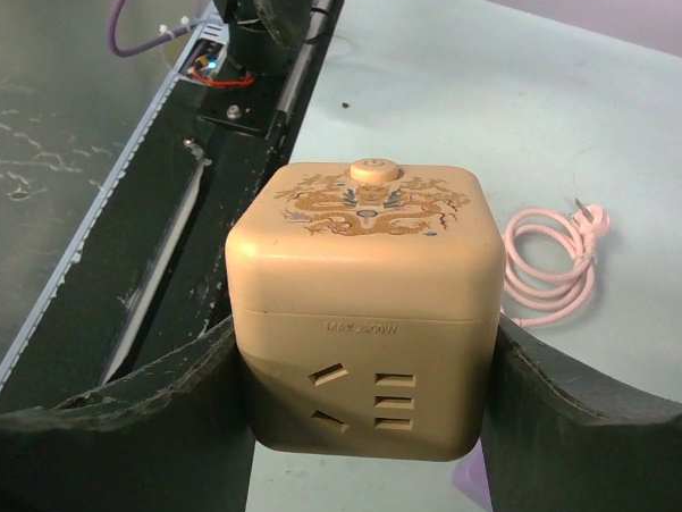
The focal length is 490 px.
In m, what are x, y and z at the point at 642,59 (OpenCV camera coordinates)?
(0.419, -0.273, 0.649)

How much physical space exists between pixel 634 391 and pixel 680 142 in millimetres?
643

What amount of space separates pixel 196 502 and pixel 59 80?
1.718ft

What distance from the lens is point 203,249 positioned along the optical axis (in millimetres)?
428

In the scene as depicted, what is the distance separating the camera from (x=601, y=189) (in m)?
0.523

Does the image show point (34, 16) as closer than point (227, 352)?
No

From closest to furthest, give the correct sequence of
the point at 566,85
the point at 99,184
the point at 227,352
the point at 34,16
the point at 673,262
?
the point at 227,352 < the point at 99,184 < the point at 673,262 < the point at 34,16 < the point at 566,85

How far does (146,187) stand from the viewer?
0.446m

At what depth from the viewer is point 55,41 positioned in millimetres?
518

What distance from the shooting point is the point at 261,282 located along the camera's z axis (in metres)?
0.096

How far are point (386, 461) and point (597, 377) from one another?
30.8 cm

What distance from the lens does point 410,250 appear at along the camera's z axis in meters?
0.092

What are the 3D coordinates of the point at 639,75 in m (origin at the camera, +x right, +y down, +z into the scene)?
(0.402, -0.244, 0.631)

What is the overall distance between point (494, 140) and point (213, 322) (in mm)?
357

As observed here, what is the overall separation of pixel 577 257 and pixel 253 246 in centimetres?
43.4

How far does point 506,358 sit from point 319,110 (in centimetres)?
46.3

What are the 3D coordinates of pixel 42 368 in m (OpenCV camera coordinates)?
(-0.215, 0.081, 0.362)

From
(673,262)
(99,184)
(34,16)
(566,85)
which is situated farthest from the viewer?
(566,85)

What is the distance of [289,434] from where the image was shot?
0.373ft

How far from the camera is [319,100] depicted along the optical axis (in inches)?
20.95

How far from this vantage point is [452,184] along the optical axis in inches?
4.68

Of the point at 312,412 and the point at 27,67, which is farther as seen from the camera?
the point at 27,67
